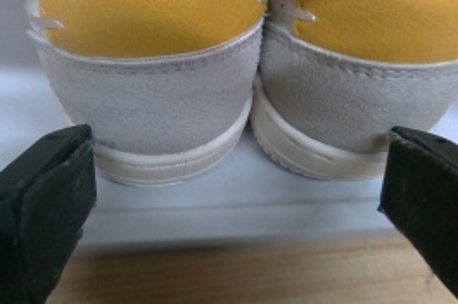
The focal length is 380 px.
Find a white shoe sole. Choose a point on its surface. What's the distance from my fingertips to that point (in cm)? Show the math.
Where the fingertips would meet: at (234, 149), depth ≈ 11.4 cm
White shoe sole: at (310, 158), depth ≈ 9.7 cm
Forward = object depth − fingertip depth = 9.7 − 11.4 = -1.7 cm
Right of the fingertips ≈ 1.8 cm
Down from the fingertips ≈ 0.1 cm
Straight-line distance = √(forward² + right² + down²) = √((-1.7)² + 1.8² + 0.1²) = 2.5 cm
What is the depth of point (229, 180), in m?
0.123
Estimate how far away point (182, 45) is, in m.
0.067
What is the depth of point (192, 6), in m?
0.064
